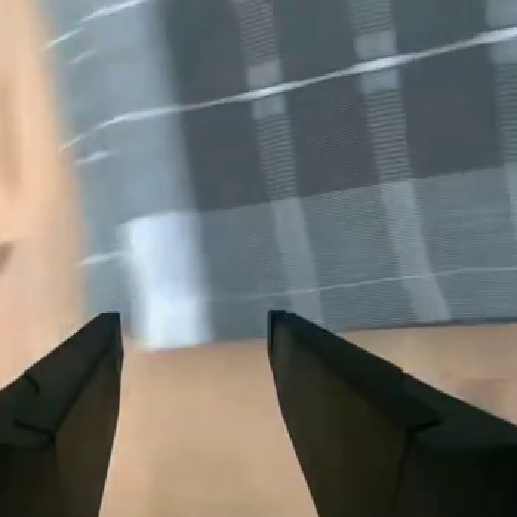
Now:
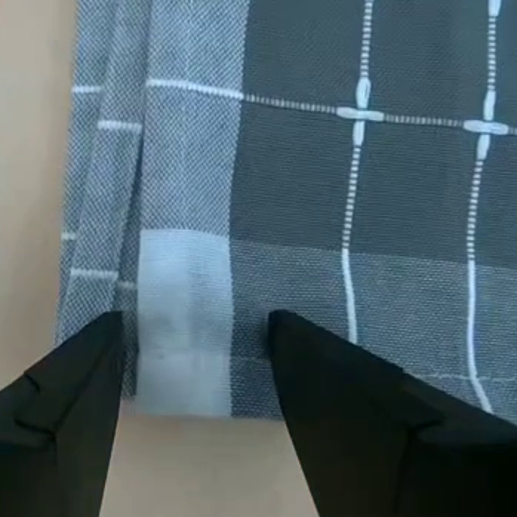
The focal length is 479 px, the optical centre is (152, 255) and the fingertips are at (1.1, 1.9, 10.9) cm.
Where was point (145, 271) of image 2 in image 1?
[133, 253]
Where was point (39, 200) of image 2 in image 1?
[65, 219]
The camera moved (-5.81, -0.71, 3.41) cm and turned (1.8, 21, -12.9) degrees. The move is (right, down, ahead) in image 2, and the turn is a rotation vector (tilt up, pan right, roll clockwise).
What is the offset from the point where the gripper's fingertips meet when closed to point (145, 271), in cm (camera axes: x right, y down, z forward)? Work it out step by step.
Same point in image 1: (133, 253)
Lens distortion: small
Without the rotation = (133, 253) rotated by (-1.8, -21, 12.9) degrees = (-53, 243)
Disparity in x = -53 − 145 = -198 px
Pixels from centre = -53 − 152 = -205 px
Depth = (focal length × move right − pixels from centre × move ahead) / disparity = (479 × (-5.81) − (-205) × 3.41) / (-198) = (-2782.99 − (-699.05)) / (-198) = -2083.94 / (-198) = 10.5 cm
Right of the camera = (x − centre x) × depth / focal length = (145 − 152) × 10.5 / 479 = -0.2 cm
Down from the camera = (y − centre y) × depth / focal length = (271 − 255) × 10.5 / 479 = 0.4 cm
Offset = (right, down, depth) − fingertips = (-0.2, 0.4, 10.5) − (1.1, 1.9, 10.9) = (-1.3, -1.5, -0.4) cm
Would the fingertips close on that exact spot? maybe
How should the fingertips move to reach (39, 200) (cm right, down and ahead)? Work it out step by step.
Same point in image 1: (65, 219)
Lens distortion: small
Without the rotation = (65, 219) rotated by (-1.8, -21, 12.9) degrees = (-126, 187)
Disparity in x = -126 − 39 = -165 px
Pixels from centre = -126 − 152 = -278 px
Depth = (focal length × move right − pixels from centre × move ahead) / disparity = (479 × (-5.81) − (-278) × 3.41) / (-165) = (-2782.99 − (-947.98)) / (-165) = -1835.01 / (-165) = 11.1 cm
Right of the camera = (x − centre x) × depth / focal length = (39 − 152) × 11.1 / 479 = -2.6 cm
Down from the camera = (y − centre y) × depth / focal length = (200 − 255) × 11.1 / 479 = -1.3 cm
Offset = (right, down, depth) − fingertips = (-2.6, -1.3, 11.1) − (1.1, 1.9, 10.9) = (-3.7, -3.2, 0.2) cm
Would the fingertips close on that exact spot? no
